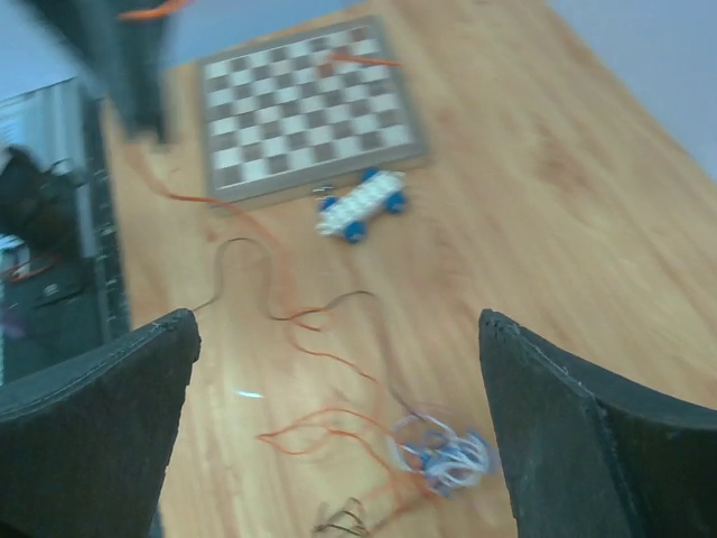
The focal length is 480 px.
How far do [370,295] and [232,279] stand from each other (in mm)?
168

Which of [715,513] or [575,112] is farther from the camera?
[575,112]

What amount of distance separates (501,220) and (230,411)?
376mm

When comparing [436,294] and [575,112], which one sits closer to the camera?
[436,294]

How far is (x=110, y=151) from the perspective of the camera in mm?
696

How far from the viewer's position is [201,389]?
0.518m

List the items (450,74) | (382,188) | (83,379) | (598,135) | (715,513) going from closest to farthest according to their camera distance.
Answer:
(715,513)
(83,379)
(382,188)
(598,135)
(450,74)

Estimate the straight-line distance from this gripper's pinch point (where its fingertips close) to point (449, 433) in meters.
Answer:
0.366

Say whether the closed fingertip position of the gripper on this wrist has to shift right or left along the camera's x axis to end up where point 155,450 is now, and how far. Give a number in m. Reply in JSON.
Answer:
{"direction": "left", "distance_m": 0.042}

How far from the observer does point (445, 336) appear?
1.697 ft

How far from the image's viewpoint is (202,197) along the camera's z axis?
2.087 ft

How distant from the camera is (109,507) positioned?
9.4 cm

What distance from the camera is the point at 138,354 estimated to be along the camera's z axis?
10.6 cm

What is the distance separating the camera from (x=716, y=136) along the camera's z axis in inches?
21.37

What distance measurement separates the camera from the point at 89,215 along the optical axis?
64.6cm

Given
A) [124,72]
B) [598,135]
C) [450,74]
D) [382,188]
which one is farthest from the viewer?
[450,74]

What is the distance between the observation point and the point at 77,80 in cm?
77.3

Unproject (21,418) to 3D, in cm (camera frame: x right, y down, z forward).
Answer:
(-4.9, 2.2, 7.0)

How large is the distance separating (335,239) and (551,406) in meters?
0.503

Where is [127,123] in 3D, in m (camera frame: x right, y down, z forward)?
(-0.063, -0.040, 0.129)

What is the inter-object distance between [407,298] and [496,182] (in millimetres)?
193

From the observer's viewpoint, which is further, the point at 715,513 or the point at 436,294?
the point at 436,294

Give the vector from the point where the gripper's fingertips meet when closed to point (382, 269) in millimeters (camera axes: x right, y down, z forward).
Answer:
(36, -17, 413)

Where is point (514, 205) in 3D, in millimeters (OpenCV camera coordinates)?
(189, -77, 582)

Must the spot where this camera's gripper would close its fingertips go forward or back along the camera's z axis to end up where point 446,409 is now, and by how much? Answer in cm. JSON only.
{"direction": "forward", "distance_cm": 33.3}

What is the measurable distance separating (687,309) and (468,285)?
0.739 feet

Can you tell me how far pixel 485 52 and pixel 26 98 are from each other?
0.728m
